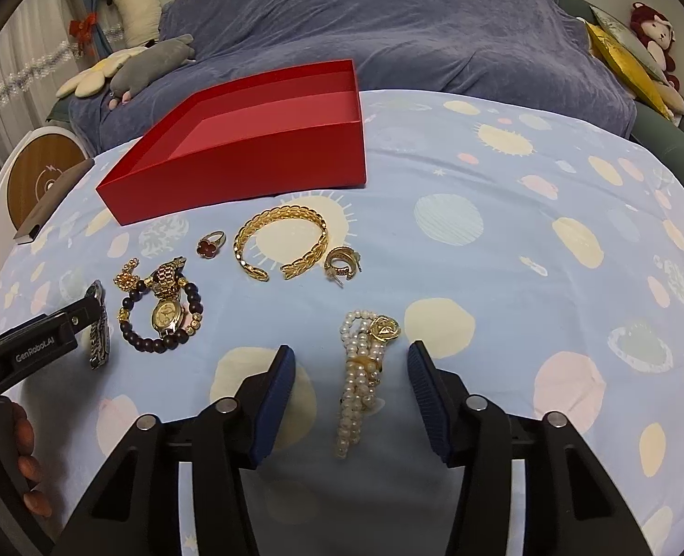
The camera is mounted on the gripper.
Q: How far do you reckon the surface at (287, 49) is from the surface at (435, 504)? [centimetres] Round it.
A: Approximately 100 cm
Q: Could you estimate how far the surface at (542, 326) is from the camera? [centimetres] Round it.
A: Approximately 12 cm
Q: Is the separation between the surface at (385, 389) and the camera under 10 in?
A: Yes
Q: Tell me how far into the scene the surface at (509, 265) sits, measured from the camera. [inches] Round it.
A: Approximately 6 in
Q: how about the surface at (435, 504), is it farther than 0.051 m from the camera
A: Yes
